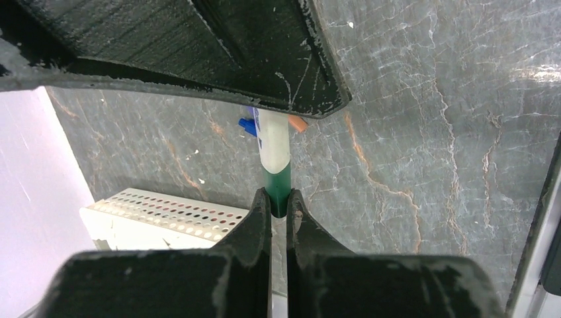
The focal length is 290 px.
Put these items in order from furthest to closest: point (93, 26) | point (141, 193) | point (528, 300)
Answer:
1. point (141, 193)
2. point (528, 300)
3. point (93, 26)

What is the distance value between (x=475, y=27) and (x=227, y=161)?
294 mm

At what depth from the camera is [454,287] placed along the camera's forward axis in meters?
0.03

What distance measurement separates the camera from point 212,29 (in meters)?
0.07

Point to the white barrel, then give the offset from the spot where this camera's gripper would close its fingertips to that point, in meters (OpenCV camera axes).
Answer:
[272, 142], offset (-0.003, -0.025, -0.040)

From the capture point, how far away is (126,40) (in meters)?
0.07

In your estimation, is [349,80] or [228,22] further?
[349,80]

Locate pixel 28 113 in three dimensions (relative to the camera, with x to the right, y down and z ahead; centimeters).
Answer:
(-45.2, -8.2, 50.0)

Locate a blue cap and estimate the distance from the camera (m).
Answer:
[247,125], 0.326 m

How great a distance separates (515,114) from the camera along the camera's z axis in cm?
22.4

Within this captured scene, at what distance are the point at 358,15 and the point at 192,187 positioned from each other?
0.32 metres

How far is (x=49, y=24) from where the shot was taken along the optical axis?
6.1 centimetres

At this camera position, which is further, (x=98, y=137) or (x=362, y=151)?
(x=98, y=137)

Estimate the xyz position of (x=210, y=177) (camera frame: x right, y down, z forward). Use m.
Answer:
(-0.107, 0.026, 0.408)

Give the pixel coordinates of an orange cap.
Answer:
(298, 123)

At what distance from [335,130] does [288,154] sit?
0.19 m

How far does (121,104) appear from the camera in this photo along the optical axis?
425 millimetres

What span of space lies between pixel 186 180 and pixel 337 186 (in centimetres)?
23.5

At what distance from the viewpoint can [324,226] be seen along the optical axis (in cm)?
35.3

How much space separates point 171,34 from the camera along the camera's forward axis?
0.228ft
